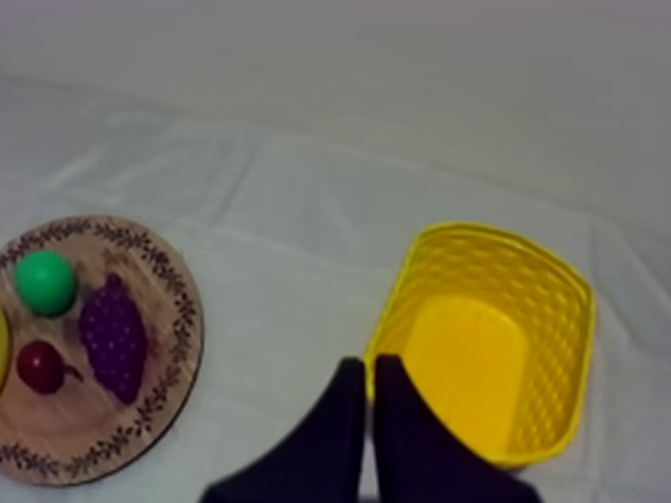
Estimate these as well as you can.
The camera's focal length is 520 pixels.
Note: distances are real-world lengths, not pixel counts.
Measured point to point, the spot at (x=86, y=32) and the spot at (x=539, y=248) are 65.3 cm apart.
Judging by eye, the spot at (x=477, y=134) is 60.0 cm from the camera.
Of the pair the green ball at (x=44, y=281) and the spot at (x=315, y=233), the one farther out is the spot at (x=315, y=233).
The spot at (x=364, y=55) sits 56.9 cm from the camera.
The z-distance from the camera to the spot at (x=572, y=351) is 42.8 cm.
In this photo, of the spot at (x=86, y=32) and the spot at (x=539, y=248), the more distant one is the spot at (x=86, y=32).
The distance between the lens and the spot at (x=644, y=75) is 47.5 cm.
